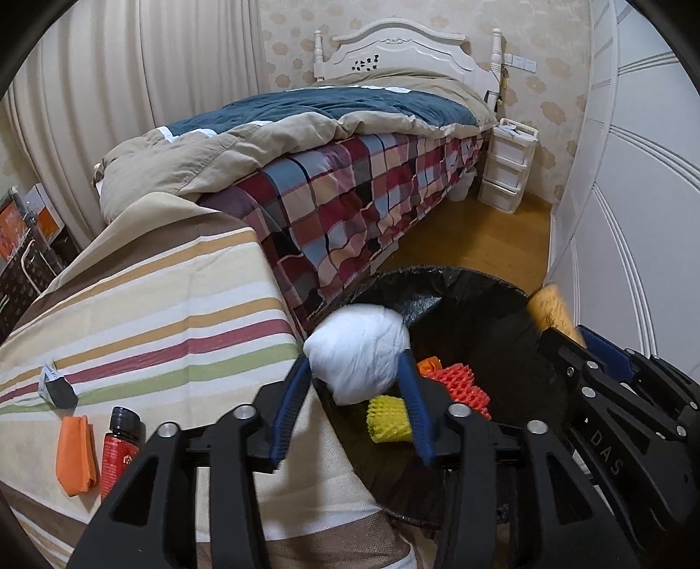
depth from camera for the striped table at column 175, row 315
about 16.5 cm
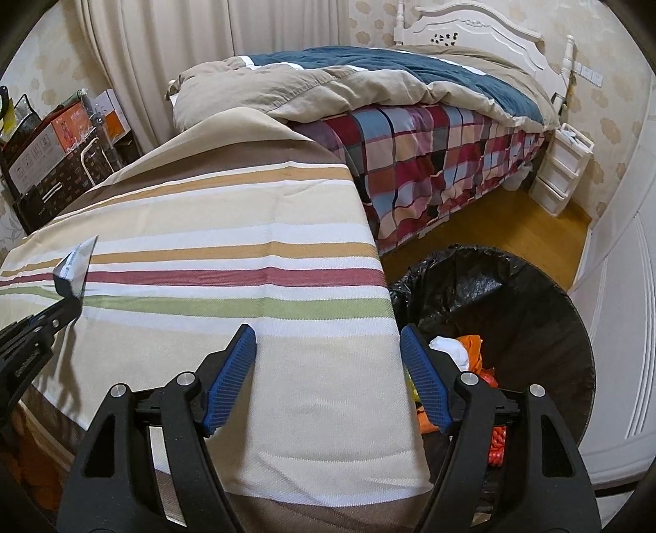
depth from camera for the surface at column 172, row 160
about 22.4 cm
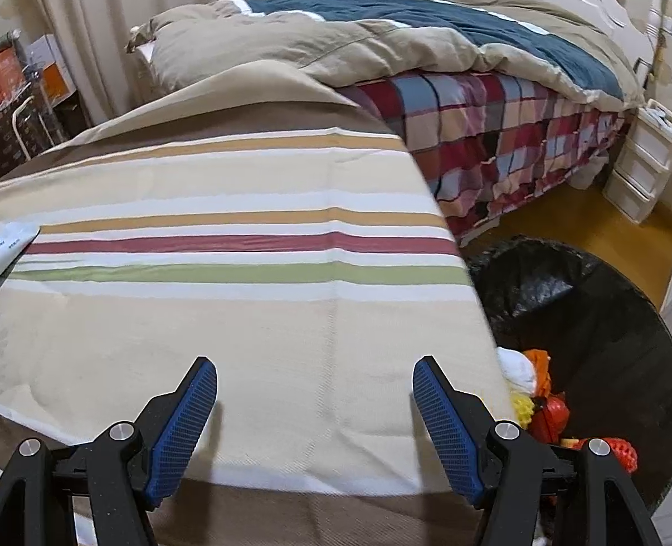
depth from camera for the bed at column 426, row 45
about 37.5 cm
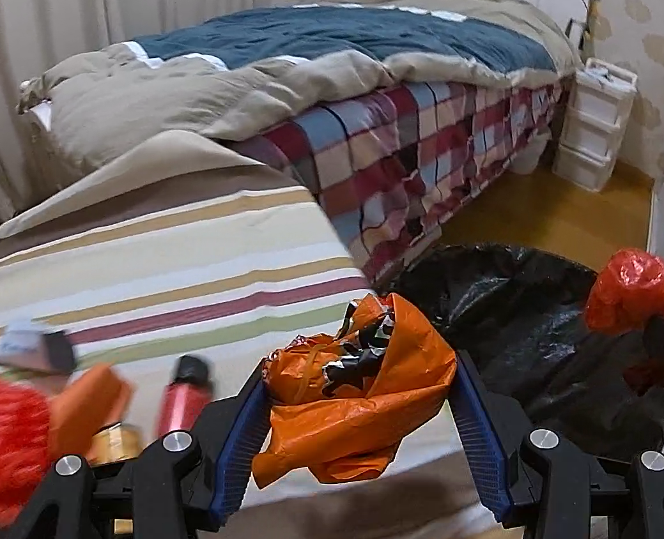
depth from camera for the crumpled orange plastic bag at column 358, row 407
about 9.1 cm
